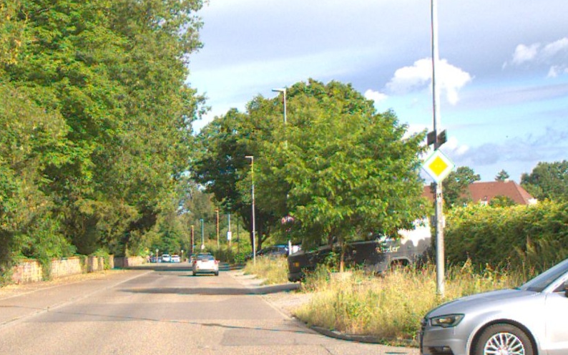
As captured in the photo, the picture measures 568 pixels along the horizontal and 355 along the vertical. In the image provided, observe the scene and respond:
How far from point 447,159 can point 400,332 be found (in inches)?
112

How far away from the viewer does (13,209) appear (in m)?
40.4

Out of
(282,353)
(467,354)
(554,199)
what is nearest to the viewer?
(467,354)

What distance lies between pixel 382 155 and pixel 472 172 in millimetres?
20385

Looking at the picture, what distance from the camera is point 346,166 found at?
37933mm

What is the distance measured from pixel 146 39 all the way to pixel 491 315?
65.8m

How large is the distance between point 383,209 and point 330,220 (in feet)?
6.28

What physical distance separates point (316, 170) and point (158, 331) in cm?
1703

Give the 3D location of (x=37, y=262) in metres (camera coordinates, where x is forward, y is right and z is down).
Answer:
(62.28, -13.45, 4.39)

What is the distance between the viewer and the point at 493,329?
1272cm

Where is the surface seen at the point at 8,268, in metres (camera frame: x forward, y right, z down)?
(54.03, -13.11, 4.13)

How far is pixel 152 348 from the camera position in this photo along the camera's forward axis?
18.8 metres

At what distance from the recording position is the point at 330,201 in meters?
39.1

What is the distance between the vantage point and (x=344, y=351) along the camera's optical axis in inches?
704

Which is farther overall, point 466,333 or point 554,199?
point 554,199

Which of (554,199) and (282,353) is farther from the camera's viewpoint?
(554,199)

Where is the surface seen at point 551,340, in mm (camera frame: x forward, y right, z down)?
(12755, 2897, 1693)

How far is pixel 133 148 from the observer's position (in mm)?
66117

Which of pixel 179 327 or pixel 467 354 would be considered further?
pixel 179 327

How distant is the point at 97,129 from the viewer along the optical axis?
5558 cm

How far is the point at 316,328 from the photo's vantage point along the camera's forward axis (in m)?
22.7

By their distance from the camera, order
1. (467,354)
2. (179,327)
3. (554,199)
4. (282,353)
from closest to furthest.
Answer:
(467,354) < (282,353) < (179,327) < (554,199)

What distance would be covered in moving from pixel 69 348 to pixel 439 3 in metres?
8.34
